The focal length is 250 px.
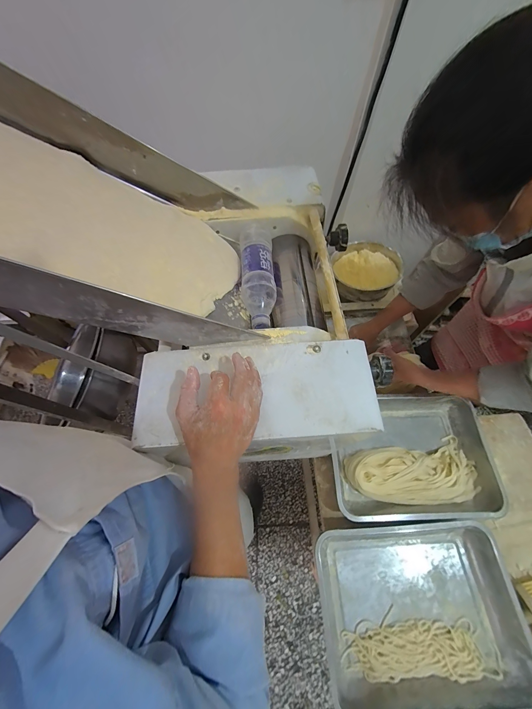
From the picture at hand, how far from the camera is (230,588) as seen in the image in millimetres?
245

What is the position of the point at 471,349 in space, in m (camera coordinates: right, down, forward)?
(0.675, -0.018, 0.834)

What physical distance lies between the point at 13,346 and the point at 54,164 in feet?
4.90

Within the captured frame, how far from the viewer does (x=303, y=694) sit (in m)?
0.91

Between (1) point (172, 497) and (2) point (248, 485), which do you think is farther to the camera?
(2) point (248, 485)

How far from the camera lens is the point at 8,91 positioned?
0.33m

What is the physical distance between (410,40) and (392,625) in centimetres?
121.0

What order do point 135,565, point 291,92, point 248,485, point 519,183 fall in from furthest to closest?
point 248,485, point 291,92, point 519,183, point 135,565

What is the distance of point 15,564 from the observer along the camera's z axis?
0.457ft

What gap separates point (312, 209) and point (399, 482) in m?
0.66

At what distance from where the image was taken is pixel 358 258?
0.99 metres

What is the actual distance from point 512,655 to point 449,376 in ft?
1.80

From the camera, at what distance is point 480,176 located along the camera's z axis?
271mm

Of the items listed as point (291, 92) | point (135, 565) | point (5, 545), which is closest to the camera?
point (5, 545)

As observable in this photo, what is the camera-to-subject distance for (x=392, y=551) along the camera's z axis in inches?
23.21

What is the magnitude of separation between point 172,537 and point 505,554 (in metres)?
0.74

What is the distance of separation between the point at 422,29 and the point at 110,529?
3.109 ft

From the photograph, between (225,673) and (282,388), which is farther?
(282,388)

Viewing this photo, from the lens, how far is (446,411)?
721 millimetres

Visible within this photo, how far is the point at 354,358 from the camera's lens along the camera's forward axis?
361 millimetres

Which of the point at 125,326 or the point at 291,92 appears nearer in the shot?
the point at 125,326

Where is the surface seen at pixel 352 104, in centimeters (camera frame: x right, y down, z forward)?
(21.4, -62.1, 63.1)

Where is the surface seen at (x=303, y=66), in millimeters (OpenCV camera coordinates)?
(81, -619, 545)
